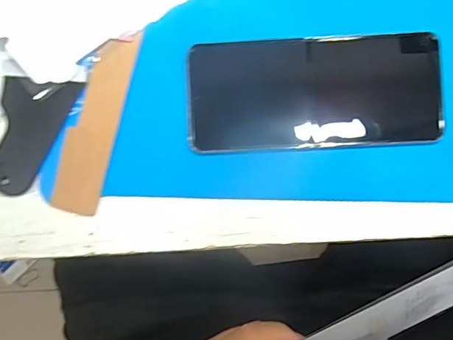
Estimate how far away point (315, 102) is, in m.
0.296
